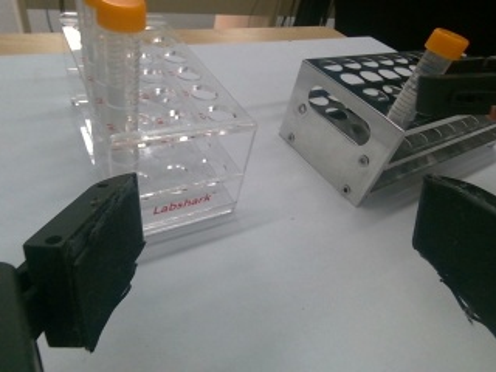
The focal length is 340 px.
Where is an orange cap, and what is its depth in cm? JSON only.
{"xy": [447, 44], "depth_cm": 19.2}
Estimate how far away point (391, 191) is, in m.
0.288
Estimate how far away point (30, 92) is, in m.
0.287
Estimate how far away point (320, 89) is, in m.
0.278
